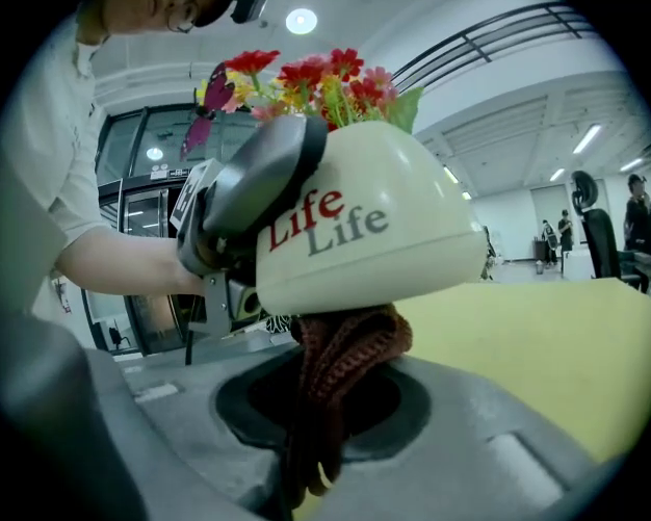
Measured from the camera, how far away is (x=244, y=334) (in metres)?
2.13

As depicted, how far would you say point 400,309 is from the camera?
0.55m

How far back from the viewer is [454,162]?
2.39 m

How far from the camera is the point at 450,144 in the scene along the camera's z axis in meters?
1.90

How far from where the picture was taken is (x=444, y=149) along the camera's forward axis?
189.1 centimetres

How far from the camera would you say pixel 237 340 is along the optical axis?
1.95 m

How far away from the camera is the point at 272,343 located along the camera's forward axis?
145.2 centimetres
